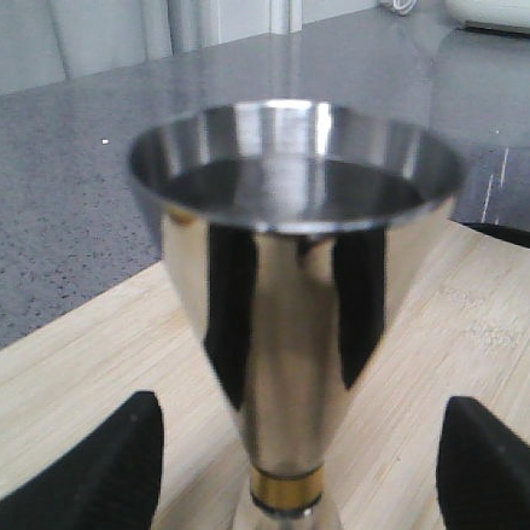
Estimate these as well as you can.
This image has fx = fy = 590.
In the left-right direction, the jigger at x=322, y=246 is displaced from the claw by 0.2 centimeters to the right.
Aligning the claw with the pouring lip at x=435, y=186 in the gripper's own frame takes 1.9 centimeters to the right and 5.2 centimeters up.
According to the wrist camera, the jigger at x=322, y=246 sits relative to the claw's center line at 5.0 centimeters up.
